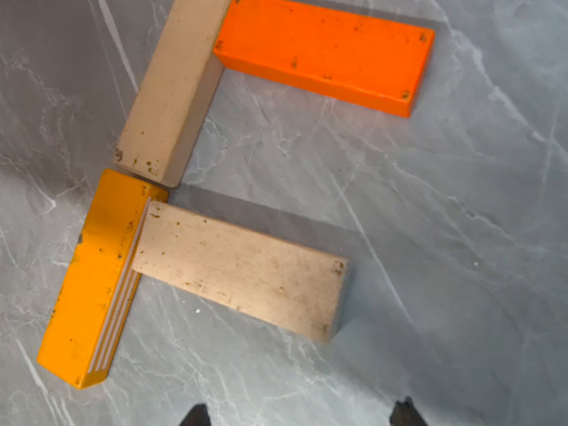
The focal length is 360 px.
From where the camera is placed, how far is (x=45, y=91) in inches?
8.33

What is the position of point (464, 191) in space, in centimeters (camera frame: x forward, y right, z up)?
(13.4, 6.9, 0.8)

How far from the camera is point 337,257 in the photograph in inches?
5.23

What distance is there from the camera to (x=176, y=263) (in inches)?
5.96

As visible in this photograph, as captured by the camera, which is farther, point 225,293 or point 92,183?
point 92,183

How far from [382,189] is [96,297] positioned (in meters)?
0.13

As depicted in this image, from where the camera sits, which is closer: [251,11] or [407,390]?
[407,390]

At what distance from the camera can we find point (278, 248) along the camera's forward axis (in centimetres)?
13.8

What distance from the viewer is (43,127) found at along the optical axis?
0.21 m

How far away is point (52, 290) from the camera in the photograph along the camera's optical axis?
188 mm

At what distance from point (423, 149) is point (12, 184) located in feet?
0.70

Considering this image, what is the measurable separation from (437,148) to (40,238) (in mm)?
198

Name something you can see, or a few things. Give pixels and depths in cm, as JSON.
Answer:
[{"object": "wooden block", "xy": [239, 268], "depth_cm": 14.2}, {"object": "yellow-orange block", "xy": [100, 276], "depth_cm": 16.3}]

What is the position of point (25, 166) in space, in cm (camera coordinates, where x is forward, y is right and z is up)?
(20.7, -14.0, 2.4)

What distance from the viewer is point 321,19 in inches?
5.84

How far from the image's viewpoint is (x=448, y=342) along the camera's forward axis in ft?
0.42

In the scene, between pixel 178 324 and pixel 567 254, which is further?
pixel 178 324

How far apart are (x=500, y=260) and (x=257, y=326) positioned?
3.81 inches
